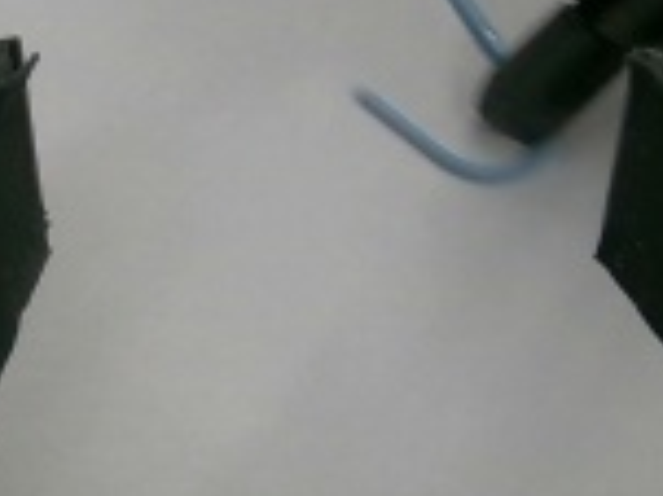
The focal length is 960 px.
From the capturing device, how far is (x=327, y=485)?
22.9 cm

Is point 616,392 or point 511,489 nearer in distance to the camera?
point 511,489

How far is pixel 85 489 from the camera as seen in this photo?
0.692ft

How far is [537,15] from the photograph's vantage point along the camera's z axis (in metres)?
0.333

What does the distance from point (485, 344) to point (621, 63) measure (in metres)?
0.093

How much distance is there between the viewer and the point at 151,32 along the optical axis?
278mm

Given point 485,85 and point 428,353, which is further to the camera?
point 485,85

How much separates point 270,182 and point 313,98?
0.035 m

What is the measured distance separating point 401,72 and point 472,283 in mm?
74

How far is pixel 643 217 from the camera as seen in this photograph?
108mm

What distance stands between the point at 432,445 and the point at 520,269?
0.205 ft

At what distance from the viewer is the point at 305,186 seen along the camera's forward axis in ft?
0.880

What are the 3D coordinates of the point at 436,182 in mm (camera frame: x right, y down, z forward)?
(31, -20, 284)

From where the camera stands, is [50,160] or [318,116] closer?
[50,160]

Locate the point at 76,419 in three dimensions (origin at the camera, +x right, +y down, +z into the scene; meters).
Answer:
(-0.059, 0.039, 0.218)

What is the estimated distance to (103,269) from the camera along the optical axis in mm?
237

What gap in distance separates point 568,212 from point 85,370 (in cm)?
15.2

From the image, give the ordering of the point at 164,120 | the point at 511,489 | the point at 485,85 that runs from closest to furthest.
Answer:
the point at 511,489, the point at 164,120, the point at 485,85

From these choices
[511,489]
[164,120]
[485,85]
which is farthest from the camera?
[485,85]

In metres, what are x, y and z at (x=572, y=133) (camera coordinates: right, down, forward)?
(0.077, -0.037, 0.310)

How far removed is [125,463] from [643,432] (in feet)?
0.455

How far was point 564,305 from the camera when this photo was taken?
0.908 ft

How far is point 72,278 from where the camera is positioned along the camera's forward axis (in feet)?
0.767
